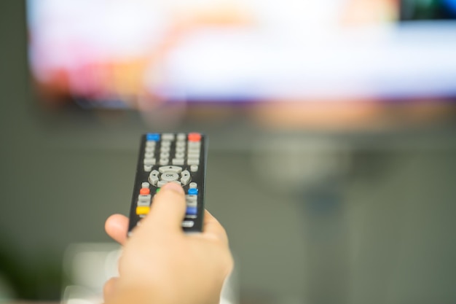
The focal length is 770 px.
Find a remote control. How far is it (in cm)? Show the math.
Pixel: (170, 169)
Edge pixels: (130, 235), (179, 133)
Apparent size = √((179 - 130)² + (235 - 133)²) = 113 px
Actual size ≈ 7.9 cm
Distance = focal length × actual size / apparent size = 770 × 7.9 / 113 = 53.8 cm
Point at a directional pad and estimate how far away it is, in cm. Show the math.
Pixel: (169, 176)
Edge pixels: (148, 176), (190, 175)
Apparent size = √((190 - 148)² + (176 - 175)²) = 42 px
Actual size ≈ 2.9 cm
Distance = focal length × actual size / apparent size = 770 × 2.9 / 42 = 53.2 cm
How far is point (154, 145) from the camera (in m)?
0.559
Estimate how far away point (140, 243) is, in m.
0.449
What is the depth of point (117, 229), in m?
0.510
